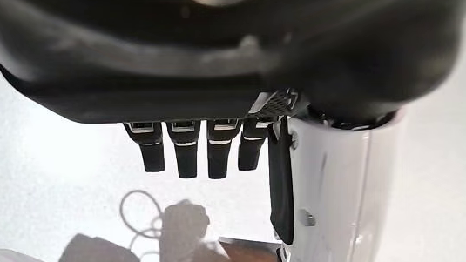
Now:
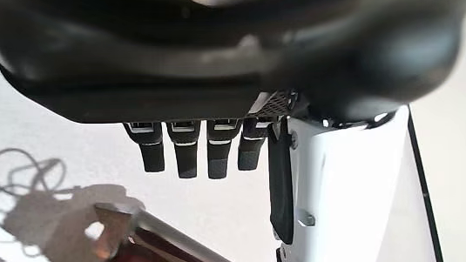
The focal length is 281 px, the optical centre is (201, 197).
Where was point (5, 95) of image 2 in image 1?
[134, 153]
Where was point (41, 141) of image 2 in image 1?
[166, 187]
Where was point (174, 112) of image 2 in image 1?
on the gripper
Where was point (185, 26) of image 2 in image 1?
on the gripper
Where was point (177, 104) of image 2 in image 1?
on the gripper
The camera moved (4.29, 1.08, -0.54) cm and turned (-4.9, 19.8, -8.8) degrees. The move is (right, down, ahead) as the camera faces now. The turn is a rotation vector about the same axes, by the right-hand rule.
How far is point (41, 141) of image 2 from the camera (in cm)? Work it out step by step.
Match in image 1: (166, 187)
Lens distortion: small
Without the rotation = (166, 187) rotated by (4.9, -19.8, 8.8) degrees = (62, 146)
Parallax in x = 62 - 41 = 21 px
Pixels from centre = 62 - 201 = -139 px
Depth = (focal length * move right - pixels from centre * move ahead) / parallax = (281 * 4.29 - (-139) * (-0.54)) / 21 = (1205.49 - 75.06) / 21 = 1130.43 / 21 = 53.8 cm
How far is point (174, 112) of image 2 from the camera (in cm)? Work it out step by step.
Match in image 1: it moves with the camera, so can't triangulate
Estimated depth: about 6.8 cm
